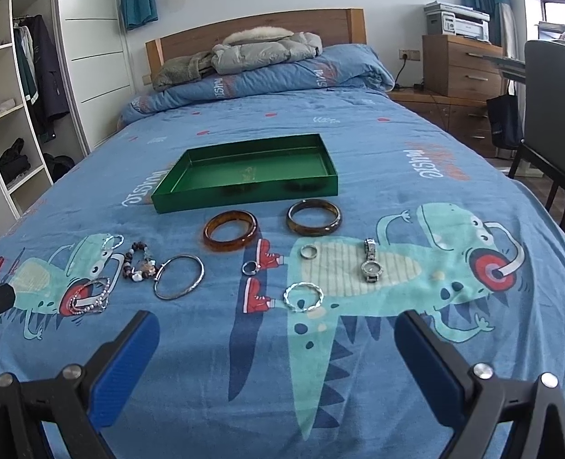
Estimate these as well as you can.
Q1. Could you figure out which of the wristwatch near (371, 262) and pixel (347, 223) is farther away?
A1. pixel (347, 223)

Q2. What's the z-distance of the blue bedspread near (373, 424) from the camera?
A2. about 17.6 centimetres

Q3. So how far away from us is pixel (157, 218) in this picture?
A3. about 43.2 centimetres

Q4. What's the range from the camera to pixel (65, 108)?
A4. about 117.4 centimetres

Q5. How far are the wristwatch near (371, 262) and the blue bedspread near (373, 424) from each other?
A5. about 17.9 centimetres

